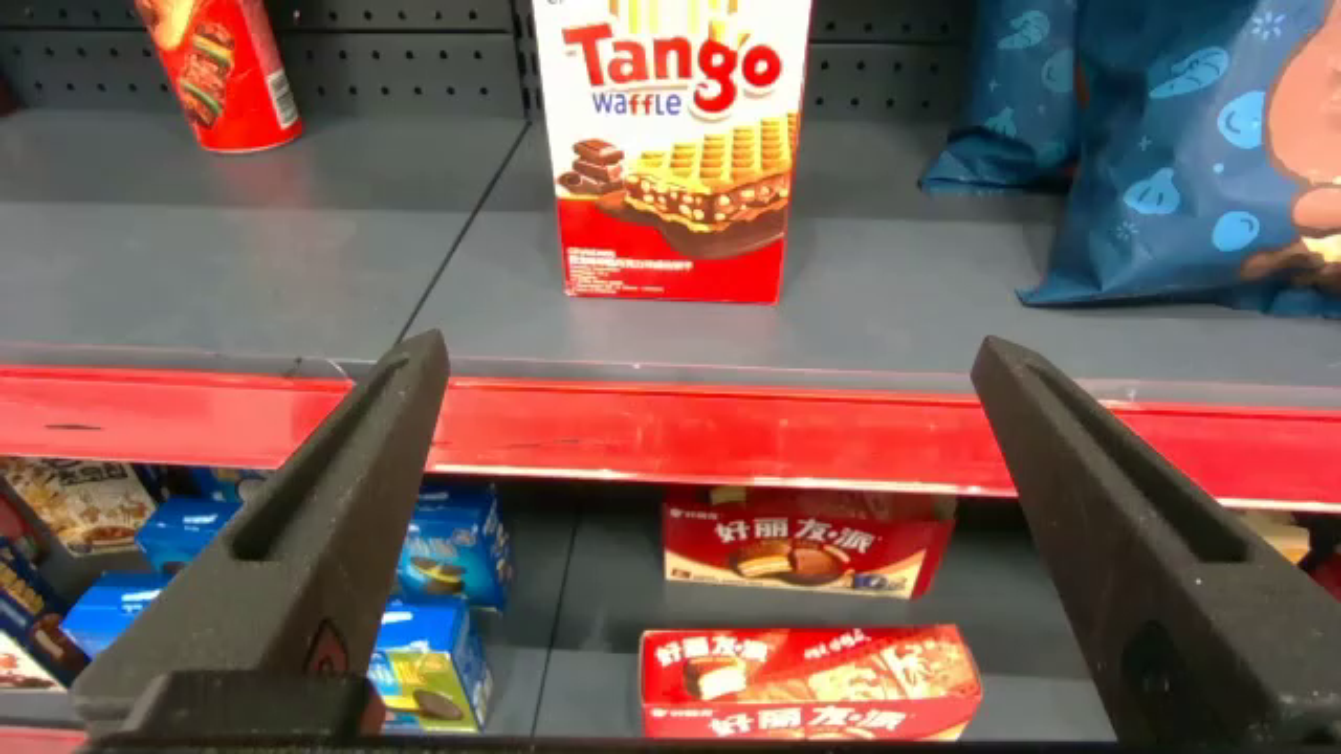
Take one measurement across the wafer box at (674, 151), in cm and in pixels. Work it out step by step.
Actual size ≈ 9.7 cm
Edge pixels: (550, 151), (795, 151)
Apparent size = 795 − 550 = 245 px
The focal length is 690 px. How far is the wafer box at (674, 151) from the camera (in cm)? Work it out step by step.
Depth = focal length × actual size ÷ apparent size = 690 × 9.7 ÷ 245 = 27.3 cm
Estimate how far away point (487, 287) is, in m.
0.333
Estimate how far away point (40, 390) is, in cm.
29.0
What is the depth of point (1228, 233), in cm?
26.6
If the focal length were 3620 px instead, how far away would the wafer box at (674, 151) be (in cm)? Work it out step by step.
Depth = focal length × actual size ÷ apparent size = 3620 × 9.7 ÷ 245 = 143.3 cm
